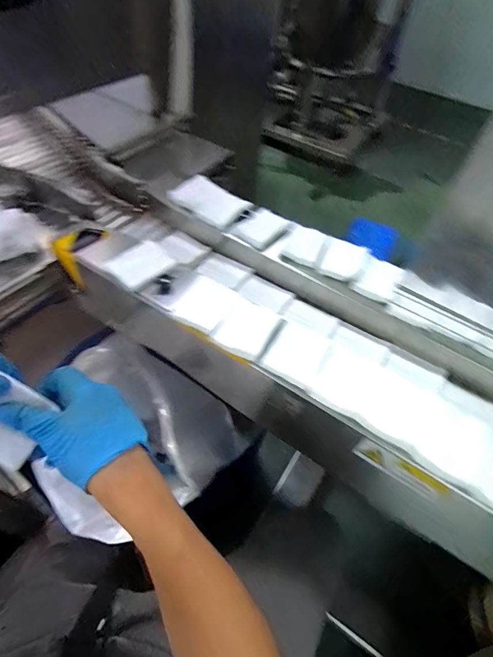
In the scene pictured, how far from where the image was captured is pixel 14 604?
51.9cm

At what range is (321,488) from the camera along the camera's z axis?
3.640ft

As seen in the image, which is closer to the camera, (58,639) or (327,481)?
(58,639)

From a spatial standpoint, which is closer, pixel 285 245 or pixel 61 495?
pixel 61 495

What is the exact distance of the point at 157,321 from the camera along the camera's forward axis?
2.650ft

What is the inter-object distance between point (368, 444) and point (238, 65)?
3.962ft

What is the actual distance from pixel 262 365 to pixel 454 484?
0.26 m

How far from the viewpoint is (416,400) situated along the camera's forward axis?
46.5 cm

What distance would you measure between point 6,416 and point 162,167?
855 millimetres

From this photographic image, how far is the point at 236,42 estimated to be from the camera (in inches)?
41.66

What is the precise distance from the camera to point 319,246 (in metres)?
0.62

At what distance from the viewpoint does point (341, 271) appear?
593 millimetres

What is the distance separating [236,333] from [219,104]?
1.02m

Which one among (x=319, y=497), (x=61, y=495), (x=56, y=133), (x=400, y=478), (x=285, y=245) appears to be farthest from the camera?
(x=319, y=497)

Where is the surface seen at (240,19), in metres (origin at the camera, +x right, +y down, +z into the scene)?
(-0.018, -0.930, 1.071)

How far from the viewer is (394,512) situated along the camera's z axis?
57.8 cm

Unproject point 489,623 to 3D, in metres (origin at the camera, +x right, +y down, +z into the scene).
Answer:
(0.610, 0.742, 0.894)

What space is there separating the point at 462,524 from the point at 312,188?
2.60 m

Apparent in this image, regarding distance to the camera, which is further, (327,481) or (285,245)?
(327,481)

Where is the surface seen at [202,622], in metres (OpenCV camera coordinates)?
(-0.038, 0.251, 0.304)

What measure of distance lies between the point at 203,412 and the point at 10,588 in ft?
1.53

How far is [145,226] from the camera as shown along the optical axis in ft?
2.37

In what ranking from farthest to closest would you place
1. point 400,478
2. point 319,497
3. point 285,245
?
point 319,497, point 285,245, point 400,478
